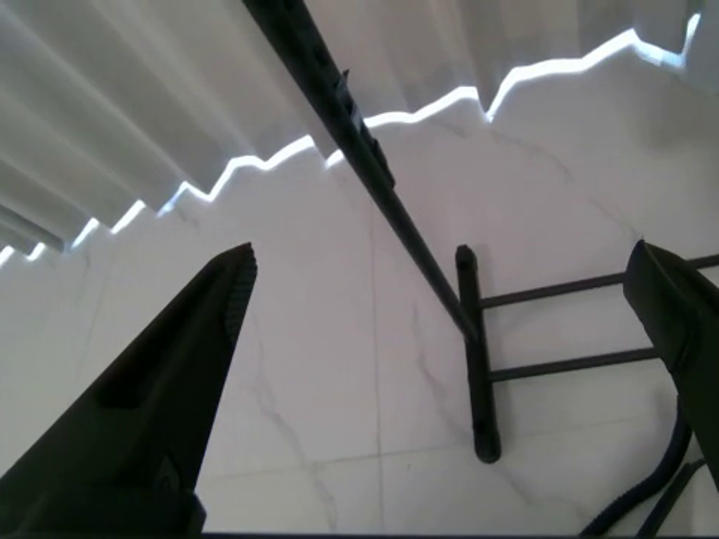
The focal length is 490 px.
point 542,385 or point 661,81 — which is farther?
point 661,81

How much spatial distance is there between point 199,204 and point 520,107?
88.7 centimetres

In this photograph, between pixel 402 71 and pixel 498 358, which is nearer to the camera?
pixel 498 358

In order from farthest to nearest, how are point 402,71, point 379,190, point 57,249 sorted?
point 57,249 > point 402,71 > point 379,190

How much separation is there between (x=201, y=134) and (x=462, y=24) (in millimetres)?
718

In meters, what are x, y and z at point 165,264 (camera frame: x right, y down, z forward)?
(-0.505, -0.012, 1.329)

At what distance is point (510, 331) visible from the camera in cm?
86.4

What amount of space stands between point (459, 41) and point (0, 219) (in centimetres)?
134.7

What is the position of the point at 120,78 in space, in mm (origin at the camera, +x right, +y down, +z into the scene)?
(-541, -435, 1158)

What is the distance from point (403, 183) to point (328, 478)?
25.62 inches

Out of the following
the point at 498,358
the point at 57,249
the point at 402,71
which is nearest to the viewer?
the point at 498,358

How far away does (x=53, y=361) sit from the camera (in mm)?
1318

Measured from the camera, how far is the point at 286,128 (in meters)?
1.314

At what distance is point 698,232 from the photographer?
0.814 m

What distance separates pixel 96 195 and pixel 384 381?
3.378ft

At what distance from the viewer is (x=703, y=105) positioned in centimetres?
92.8

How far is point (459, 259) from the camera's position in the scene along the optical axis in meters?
0.946

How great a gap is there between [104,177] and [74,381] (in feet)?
1.796

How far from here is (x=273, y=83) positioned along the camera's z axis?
46.95 inches

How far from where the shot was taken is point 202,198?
140.4 cm

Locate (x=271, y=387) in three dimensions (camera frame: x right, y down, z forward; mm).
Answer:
(-175, 241, 1011)

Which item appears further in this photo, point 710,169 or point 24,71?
point 24,71

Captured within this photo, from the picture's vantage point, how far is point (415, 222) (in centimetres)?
106.7
